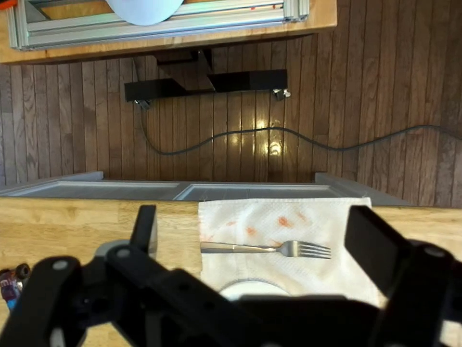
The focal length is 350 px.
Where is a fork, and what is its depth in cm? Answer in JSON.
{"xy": [293, 248], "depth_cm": 58.7}
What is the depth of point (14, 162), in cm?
164.6
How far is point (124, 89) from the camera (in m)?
1.515
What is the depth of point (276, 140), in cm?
146.4
